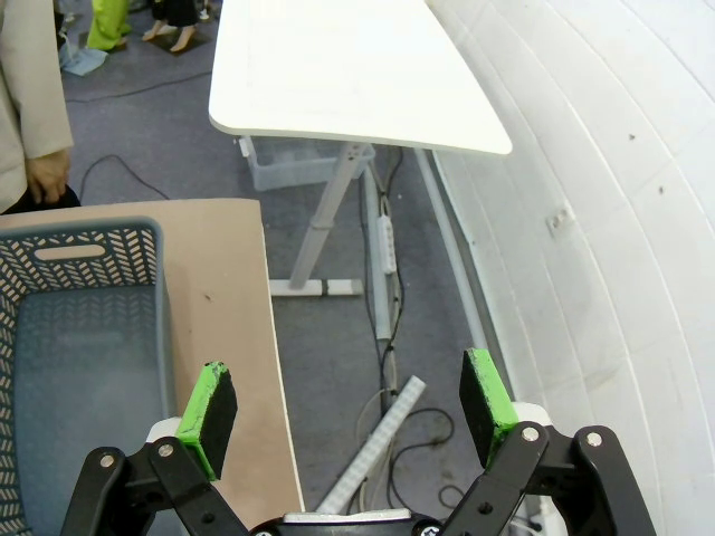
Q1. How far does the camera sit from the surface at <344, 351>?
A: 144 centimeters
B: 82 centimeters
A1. A: 144 centimeters

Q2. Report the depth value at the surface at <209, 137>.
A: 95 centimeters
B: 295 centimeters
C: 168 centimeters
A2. C: 168 centimeters

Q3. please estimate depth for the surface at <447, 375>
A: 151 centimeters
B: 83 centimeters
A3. A: 151 centimeters

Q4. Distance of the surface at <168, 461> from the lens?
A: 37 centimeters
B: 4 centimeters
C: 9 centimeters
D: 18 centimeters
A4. C: 9 centimeters

